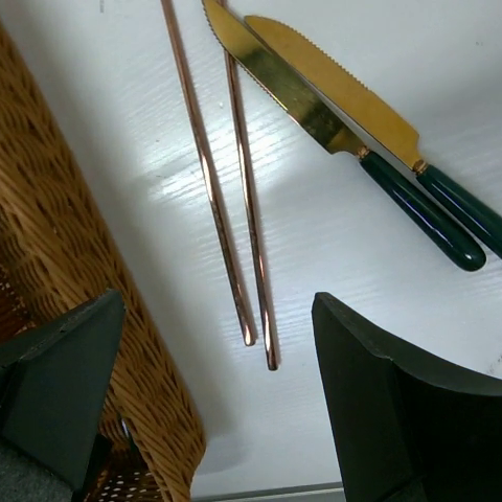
Question: Quick check: is the gold knife at <370, 112> within 0.07 m of the fingertips on the gripper, as the crow flies? Answer yes or no.
Answer: no

Question: would the woven tray at <0, 243> travel farther from the camera or closer to it on its way to the gold knife at <370, 112>?
Answer: closer

Question: If the robot picked up the woven tray at <0, 243>, would it need to carry it left or right to reach the gold knife at <370, 112>?
Answer: right

Question: Is the claw hovering to the right of the teal handle at <498, 234>? Answer yes or no.
Answer: no

Question: To reach the teal handle at <498, 234>, which is stationary, would the woven tray at <0, 243> move closer to the camera or farther from the camera?
Answer: closer

Question: The teal handle at <498, 234> stays where it is. Does the gold knife at <370, 112> need to move up or down in the image to get there?
Answer: down

Question: Assuming the gold knife at <370, 112> stays put, should the woven tray at <0, 243> be carried down or up in the picture to reach it?
Answer: up

